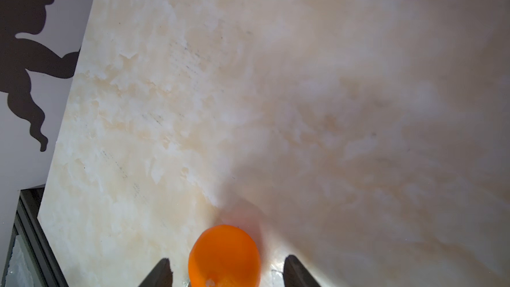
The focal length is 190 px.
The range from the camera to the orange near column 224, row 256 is 10 centimetres.
